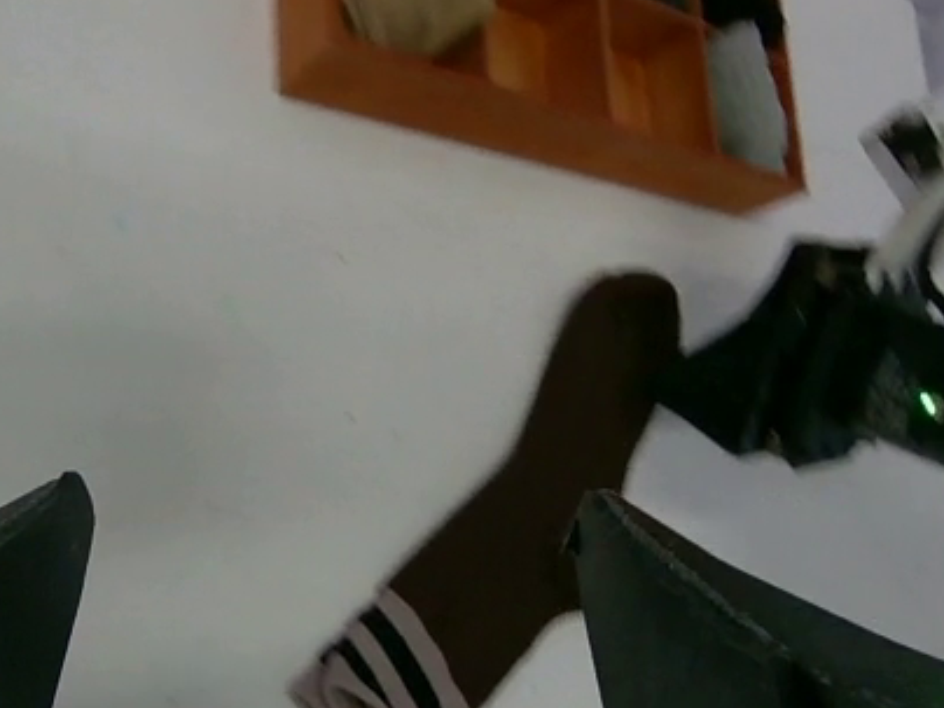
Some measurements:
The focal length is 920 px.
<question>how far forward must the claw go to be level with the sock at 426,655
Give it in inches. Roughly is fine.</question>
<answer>4</answer>
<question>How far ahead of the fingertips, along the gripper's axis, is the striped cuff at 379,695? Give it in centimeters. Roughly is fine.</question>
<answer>7</answer>
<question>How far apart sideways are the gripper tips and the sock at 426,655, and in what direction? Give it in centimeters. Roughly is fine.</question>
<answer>right: 3</answer>
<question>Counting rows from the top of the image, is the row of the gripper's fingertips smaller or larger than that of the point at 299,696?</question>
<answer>smaller</answer>
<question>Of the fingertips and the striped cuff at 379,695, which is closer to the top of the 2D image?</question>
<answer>the fingertips</answer>
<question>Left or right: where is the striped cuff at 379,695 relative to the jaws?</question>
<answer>right</answer>
